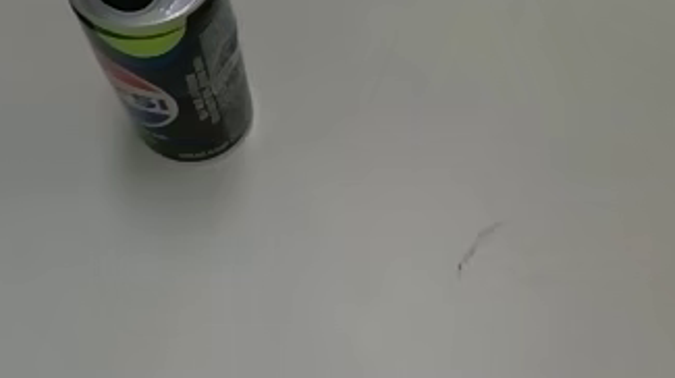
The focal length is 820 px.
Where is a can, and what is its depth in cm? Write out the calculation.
Location: (154, 3)
Edges: (100, 64), (226, 1)
Size in the image = √((226 - 100)² + (64 - 1)²) = 141 px
Physical size ≈ 5.0 cm
Distance = focal length × physical size / size in the image = 820 × 5.0 / 141 = 29.1 cm
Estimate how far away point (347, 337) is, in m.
0.336
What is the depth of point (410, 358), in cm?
33.5
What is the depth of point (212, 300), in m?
0.334
